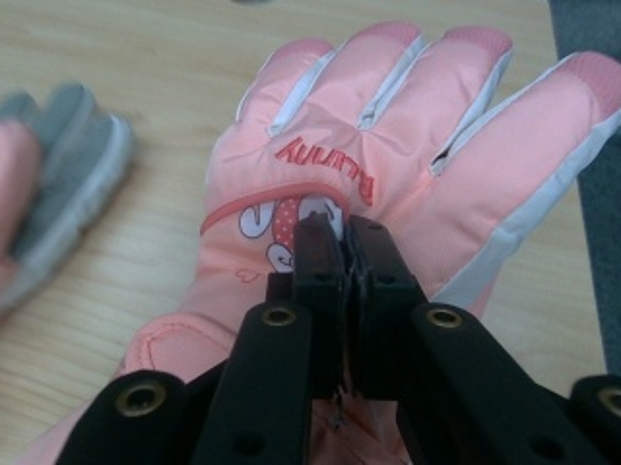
[request] Find the depth of the spot at pixel 412,204.
A) 6.1 centimetres B) 11.6 centimetres
[reply] B
[request] Which is nearest the camera out of the spot at pixel 592,367 and the spot at pixel 363,150?
A) the spot at pixel 363,150 B) the spot at pixel 592,367
[reply] A
[request] How far into the scene is the spot at pixel 61,283, counting from the camera?
A) 41.9 centimetres B) 20.3 centimetres
[reply] B
